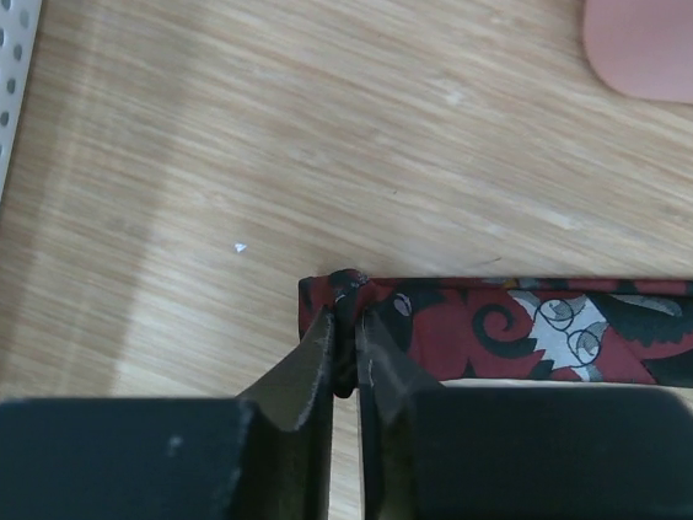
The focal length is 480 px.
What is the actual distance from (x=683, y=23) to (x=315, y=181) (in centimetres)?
11.9

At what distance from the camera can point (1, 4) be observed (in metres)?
0.145

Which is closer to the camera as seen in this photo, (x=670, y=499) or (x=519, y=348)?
(x=670, y=499)

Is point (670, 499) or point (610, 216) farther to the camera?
point (610, 216)

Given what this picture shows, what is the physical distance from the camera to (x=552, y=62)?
0.580 ft

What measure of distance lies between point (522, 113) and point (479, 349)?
3.51 inches

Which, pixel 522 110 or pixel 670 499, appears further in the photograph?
pixel 522 110

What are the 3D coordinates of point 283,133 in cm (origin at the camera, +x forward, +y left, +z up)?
(17.9, 2.3, 4.7)

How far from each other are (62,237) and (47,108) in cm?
4.7

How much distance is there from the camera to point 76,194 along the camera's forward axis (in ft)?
0.589

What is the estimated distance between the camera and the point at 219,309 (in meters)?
0.181

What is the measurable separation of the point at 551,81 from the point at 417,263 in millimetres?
84

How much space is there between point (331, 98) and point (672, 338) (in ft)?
0.509

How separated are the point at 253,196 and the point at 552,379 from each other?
130mm

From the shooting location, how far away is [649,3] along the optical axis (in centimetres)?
13.0

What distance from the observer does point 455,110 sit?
178 mm

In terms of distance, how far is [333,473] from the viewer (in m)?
0.183

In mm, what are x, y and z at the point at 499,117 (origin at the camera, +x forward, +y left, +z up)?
(178, -57, 53)

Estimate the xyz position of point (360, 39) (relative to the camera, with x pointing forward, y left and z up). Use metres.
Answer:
(0.177, -0.005, 0.081)

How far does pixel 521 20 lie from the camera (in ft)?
0.578

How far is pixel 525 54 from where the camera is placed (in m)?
0.177
